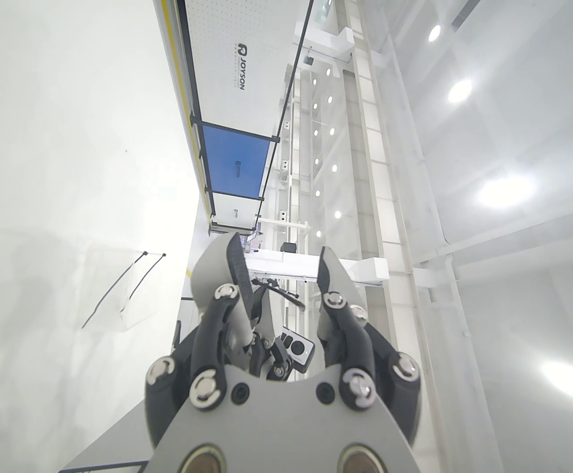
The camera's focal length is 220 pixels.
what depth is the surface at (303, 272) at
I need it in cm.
362.0cm
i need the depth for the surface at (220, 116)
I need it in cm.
217.5cm
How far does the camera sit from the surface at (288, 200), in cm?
576.5cm
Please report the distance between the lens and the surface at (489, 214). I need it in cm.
211.2cm
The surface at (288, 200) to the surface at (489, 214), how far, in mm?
4299mm
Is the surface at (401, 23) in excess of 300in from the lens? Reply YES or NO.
NO
